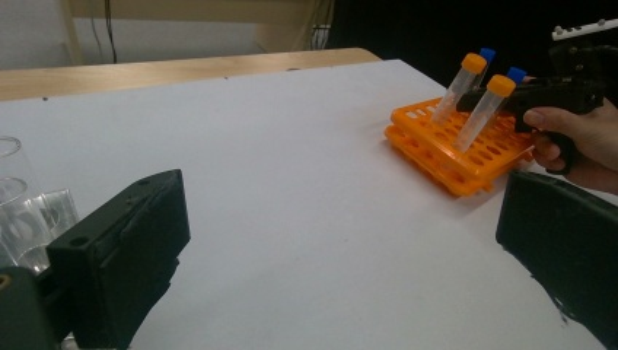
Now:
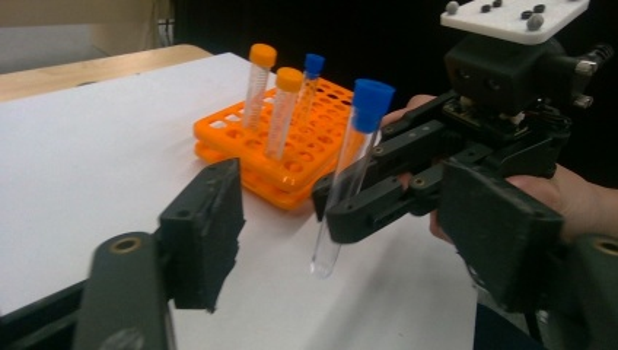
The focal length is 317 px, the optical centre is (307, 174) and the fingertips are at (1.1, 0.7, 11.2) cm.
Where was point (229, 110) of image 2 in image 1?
[419, 105]
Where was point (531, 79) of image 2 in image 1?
out of view
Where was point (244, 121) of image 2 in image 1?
[433, 116]
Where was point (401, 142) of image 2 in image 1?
out of view
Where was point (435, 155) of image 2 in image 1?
out of view
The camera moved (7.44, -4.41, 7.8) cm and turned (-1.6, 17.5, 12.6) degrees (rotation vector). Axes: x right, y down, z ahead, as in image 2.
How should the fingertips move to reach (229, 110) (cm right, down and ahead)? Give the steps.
Same point in image 1: (419, 105)
Lens distortion: small
With the camera's turn undone = (419, 105) rotated by (1.6, -17.5, -12.6) degrees = (301, 88)
Disparity in x = 301 − 229 = 72 px
Pixels from centre = 301 − 307 = -6 px
Depth = (focal length × move right − pixels from centre × move ahead) / disparity = (317 × 7.44 − (-6) × 7.8) / 72 = (2358.48 − (-46.8)) / 72 = 2405.28 / 72 = 33.4 cm
Right of the camera = (x − centre x) × depth / focal length = (229 − 307) × 33.4 / 317 = -8.2 cm
Down from the camera = (y − centre y) × depth / focal length = (110 − 174) × 33.4 / 317 = -6.7 cm
Offset = (right, down, depth) − fingertips = (-8.2, -6.7, 33.4) − (1.1, 0.7, 11.2) = (-9.3, -7.4, 22.2) cm
Is that point where the fingertips would close? no
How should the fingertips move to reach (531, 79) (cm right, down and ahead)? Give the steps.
Same point in image 1: out of view, so can't triangulate
Depth by eye ≈ 14.3 cm
Right of the camera = (x − centre x) × depth / focal length = (531 − 307) × 14.3 / 317 = 10.1 cm
Down from the camera = (y − centre y) × depth / focal length = (79 − 174) × 14.3 / 317 = -4.3 cm
Offset = (right, down, depth) − fingertips = (10.1, -4.3, 14.3) − (1.1, 0.7, 11.2) = (9.0, -5.0, 3.1) cm
Is that point where the fingertips would close? no
